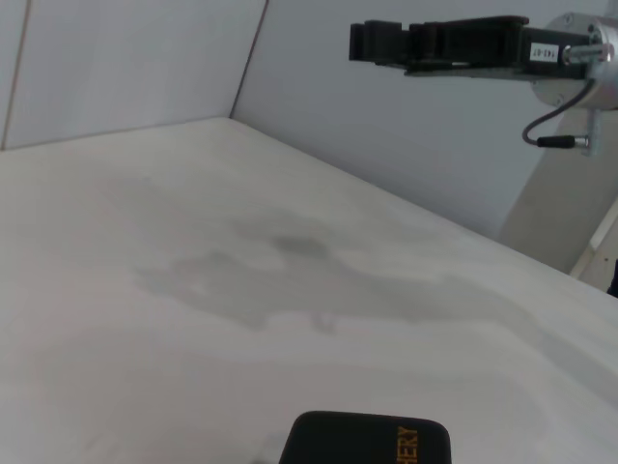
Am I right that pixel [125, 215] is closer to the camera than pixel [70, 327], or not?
Nope.
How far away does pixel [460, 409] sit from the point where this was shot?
38.2 cm.
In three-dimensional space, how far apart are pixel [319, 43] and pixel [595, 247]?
123.7 cm.
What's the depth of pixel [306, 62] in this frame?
73.8 cm.
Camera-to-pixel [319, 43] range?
72.9 cm.
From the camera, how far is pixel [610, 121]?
156.1 cm.
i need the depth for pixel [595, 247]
164.2 cm.
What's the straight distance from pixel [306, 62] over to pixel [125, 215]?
38.4 cm.
